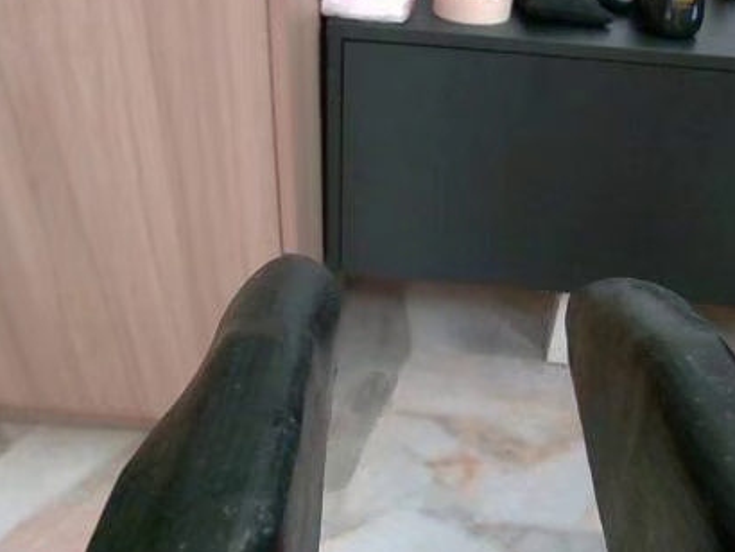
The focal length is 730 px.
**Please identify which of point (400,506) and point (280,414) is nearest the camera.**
Point (280,414)

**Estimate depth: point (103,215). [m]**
0.767 m

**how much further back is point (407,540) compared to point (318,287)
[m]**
0.837 m

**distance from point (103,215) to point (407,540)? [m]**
0.541 m

